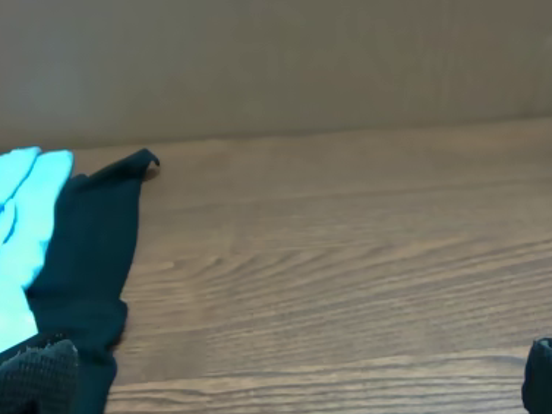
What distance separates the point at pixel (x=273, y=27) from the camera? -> It's roughly 53.9 cm from the lens.
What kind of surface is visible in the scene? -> It is a brown surface with a wood grain.
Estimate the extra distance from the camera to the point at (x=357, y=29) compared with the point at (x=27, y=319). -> The point at (x=357, y=29) is 22.1 cm farther back.
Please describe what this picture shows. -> The picture shows a wood-grained surface with a plain greyish-brown backdrop behind it, black and pale cyan fabric-like material at the left, and dark gripper tips at the lower edges.
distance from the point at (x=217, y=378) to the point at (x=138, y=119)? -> They're about 40.2 cm apart.
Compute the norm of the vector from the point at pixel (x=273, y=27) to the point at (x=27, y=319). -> I'd say 38.9 cm.
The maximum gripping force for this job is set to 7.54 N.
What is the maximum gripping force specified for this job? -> The maximum gripping force is 7.54 N.
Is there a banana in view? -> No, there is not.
